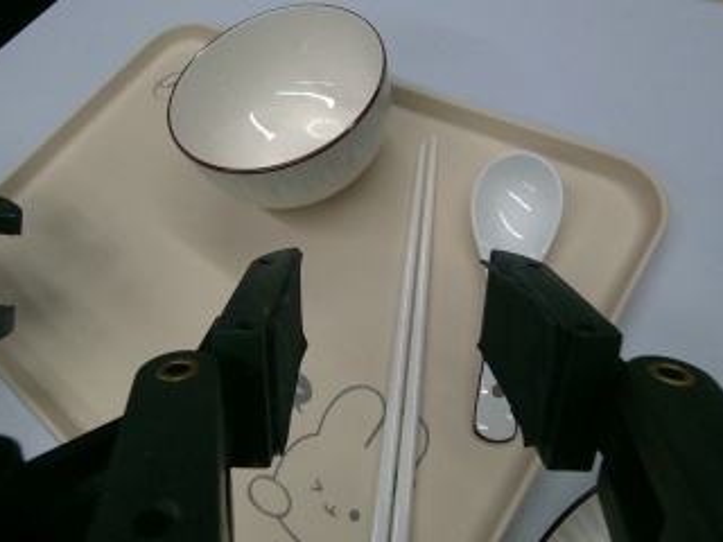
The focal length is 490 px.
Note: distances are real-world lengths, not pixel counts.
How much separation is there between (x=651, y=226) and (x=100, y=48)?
439 mm

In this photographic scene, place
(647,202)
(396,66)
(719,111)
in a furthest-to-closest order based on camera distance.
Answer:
(396,66) > (719,111) > (647,202)

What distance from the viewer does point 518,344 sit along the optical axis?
0.09 m

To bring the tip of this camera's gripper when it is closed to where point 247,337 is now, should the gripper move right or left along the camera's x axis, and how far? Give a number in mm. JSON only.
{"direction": "left", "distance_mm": 24}

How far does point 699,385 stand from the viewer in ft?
0.22

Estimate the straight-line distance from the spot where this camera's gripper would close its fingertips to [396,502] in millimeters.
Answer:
123

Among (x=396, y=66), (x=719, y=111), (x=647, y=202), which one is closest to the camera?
(x=647, y=202)

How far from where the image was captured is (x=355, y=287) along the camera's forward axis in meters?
0.25

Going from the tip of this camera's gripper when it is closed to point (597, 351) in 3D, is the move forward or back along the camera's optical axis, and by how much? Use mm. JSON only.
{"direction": "back", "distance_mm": 40}

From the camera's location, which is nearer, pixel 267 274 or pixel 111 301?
pixel 267 274

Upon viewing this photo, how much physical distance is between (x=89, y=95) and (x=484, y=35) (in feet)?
1.00

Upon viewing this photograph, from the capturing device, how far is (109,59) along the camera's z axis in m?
0.40

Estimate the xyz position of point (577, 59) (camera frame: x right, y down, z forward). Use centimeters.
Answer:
(12.9, -12.7, 29.5)

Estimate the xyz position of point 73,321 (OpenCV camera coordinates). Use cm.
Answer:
(-16.9, 3.0, 28.2)

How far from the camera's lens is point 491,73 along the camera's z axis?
0.30 metres

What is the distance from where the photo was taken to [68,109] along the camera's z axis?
0.38 m

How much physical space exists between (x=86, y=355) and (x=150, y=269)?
5.8 centimetres

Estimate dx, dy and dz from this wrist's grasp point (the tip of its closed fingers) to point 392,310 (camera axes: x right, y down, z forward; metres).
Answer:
(0.008, 0.013, 0.130)

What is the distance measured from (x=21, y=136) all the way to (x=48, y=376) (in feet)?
0.72

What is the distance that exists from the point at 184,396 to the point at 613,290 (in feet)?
0.69

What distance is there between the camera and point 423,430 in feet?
0.70

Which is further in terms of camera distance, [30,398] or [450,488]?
[30,398]

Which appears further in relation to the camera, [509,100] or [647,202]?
[509,100]

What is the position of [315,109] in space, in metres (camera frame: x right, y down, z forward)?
(-0.028, -0.096, 0.291)

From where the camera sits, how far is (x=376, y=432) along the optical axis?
0.22 meters

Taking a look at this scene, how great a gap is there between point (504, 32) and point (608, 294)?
192 millimetres

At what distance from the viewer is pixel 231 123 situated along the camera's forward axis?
28.0 centimetres
